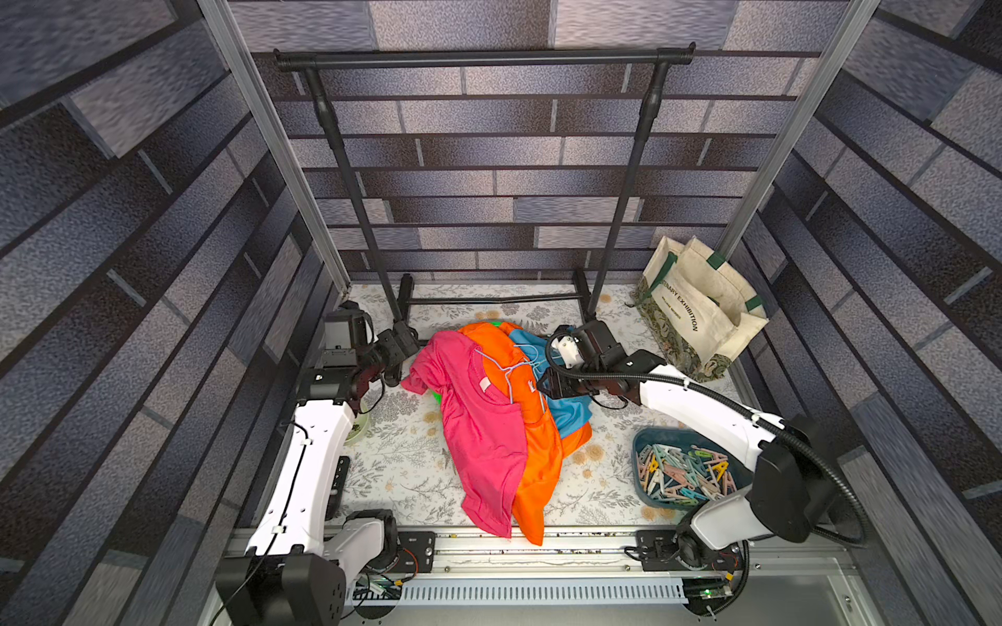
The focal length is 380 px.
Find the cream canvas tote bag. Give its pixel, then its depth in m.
(695, 309), 0.926 m
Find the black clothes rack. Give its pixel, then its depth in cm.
(584, 300), 115.1 cm
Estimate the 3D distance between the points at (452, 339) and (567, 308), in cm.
39.9
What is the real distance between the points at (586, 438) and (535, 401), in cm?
13.8
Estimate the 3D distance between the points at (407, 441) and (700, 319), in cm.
76.6
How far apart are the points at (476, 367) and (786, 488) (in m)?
0.627
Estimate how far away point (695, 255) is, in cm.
105.7
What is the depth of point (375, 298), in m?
1.197
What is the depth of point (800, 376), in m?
0.871
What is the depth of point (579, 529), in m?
0.788
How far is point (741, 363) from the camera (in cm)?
110.0
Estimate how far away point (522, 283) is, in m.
1.247
